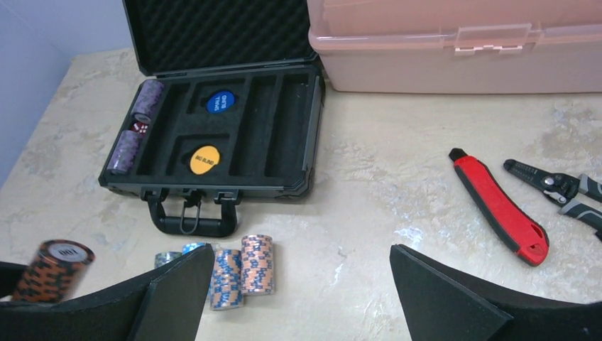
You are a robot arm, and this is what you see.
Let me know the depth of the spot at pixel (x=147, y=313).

It's 8 cm away.

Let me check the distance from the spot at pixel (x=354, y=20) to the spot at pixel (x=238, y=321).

39 cm or so.

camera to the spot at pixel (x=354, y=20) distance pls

Approximately 37 cm.

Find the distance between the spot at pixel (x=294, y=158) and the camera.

It's about 42 cm away.

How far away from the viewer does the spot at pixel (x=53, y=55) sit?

Close to 72 cm.

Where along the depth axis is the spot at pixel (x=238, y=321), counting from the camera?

That's 38 cm.

